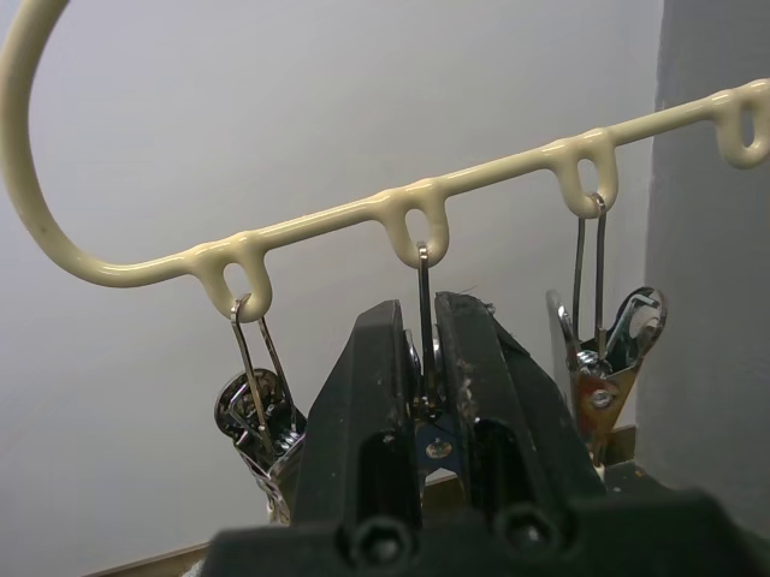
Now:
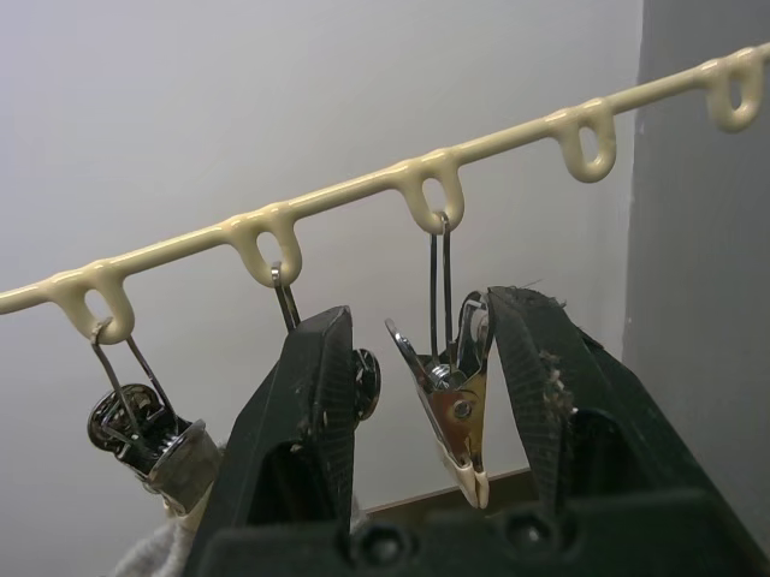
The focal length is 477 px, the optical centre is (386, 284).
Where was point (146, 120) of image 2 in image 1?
[165, 108]
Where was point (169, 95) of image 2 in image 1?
[187, 82]
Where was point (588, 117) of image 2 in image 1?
moved
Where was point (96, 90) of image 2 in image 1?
[115, 78]
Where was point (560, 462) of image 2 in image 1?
on the gripper
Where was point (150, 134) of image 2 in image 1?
[170, 121]
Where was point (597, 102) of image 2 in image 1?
moved
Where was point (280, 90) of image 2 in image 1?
[299, 75]
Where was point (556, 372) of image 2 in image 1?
on the gripper
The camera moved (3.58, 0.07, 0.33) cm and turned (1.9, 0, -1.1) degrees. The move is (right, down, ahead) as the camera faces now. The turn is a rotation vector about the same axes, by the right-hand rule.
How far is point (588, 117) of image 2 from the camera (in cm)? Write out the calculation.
Same point in image 1: it moved, so can't triangulate
Depth by eye ≈ 14.0 cm
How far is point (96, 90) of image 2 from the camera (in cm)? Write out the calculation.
Same point in image 1: (115, 78)
Lens distortion: small
With the camera's turn undone = (115, 78) rotated by (-1.9, 0, 1.1) degrees = (123, 91)
Parallax in x = 123 − 96 = 27 px
Pixels from centre = 123 − 386 = -263 px
Depth = (focal length × move right − pixels from centre × move ahead) / parallax = (477 × 3.58 − (-263) × 0.33) / 27 = (1707.66 − (-86.79)) / 27 = 1794.45 / 27 = 66.5 cm
